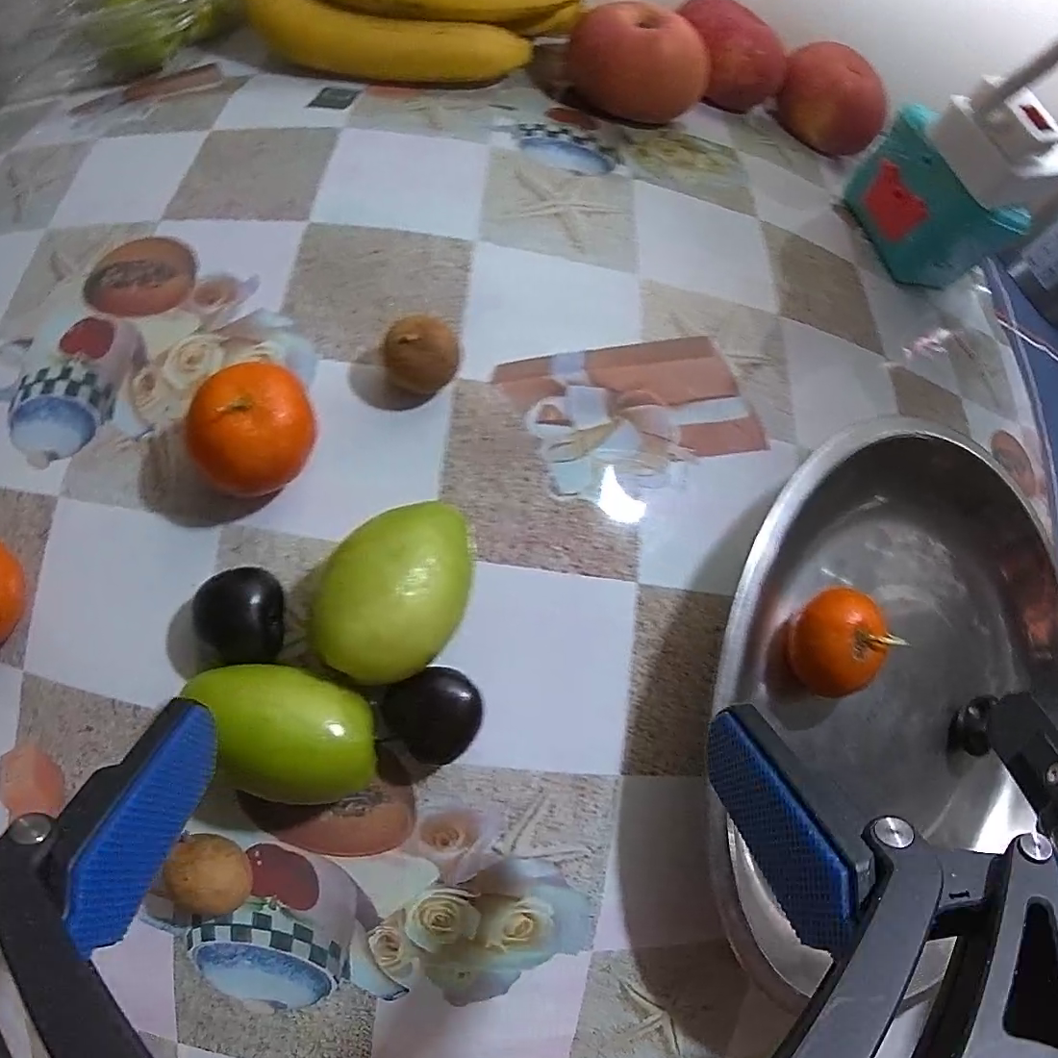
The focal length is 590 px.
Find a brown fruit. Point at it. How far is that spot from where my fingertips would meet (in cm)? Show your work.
Where the fingertips would meet: pixel (455, 684), depth ~ 13.1 cm
Brown fruit: pixel (422, 354), depth ~ 17.3 cm
Forward = object depth - fingertip depth = 17.3 - 13.1 = 4.2 cm
Right of the fingertips ~ -1.0 cm
Down from the fingertips ~ -8.8 cm
Straight-line distance = sqrt(forward**2 + right**2 + down**2) = sqrt(4.2**2 + (-1.0)**2 + (-8.8)**2) = 9.8 cm
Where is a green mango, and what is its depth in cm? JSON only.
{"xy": [293, 736], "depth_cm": 13.3}
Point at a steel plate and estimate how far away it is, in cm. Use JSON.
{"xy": [897, 510], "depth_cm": 19.4}
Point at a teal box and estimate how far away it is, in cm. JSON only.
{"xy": [903, 197], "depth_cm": 20.5}
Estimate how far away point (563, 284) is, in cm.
20.8
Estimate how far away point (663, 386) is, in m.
0.201
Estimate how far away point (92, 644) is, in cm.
16.2
